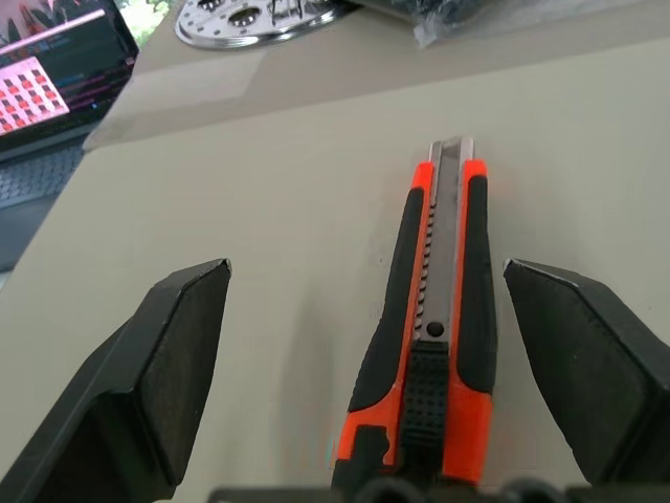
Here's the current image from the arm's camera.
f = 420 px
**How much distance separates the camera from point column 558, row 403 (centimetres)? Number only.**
7.9

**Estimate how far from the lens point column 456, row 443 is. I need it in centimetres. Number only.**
10.0

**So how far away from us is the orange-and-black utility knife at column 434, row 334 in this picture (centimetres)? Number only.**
12.3

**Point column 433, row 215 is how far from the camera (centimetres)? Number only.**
15.1

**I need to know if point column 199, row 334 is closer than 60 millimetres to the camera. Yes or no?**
no

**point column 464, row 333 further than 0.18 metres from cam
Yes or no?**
no

